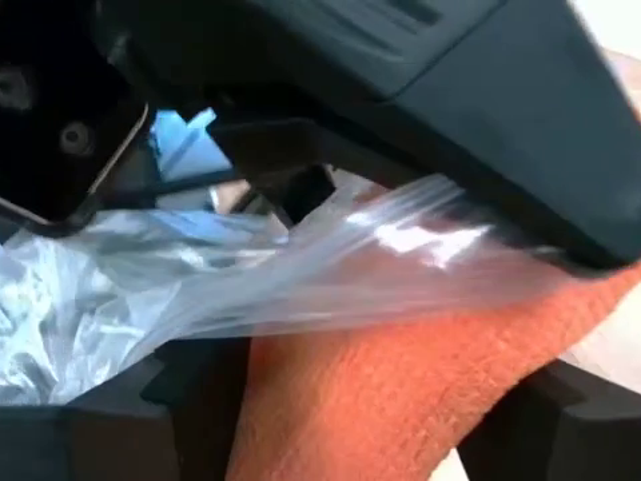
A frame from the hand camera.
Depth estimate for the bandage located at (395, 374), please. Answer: It's about 0.074 m away.
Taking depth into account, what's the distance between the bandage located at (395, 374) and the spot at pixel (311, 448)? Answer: About 0.019 m.
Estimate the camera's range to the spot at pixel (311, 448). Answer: It's roughly 0.075 m from the lens.
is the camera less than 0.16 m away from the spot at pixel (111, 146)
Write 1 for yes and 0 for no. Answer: 1
